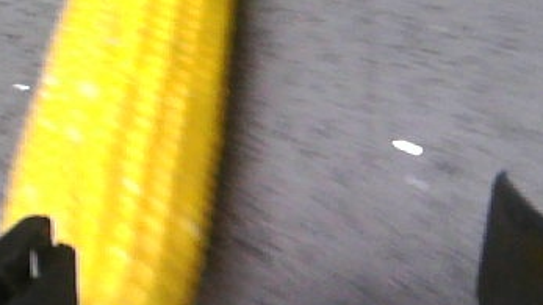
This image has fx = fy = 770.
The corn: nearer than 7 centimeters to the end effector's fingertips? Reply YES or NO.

NO

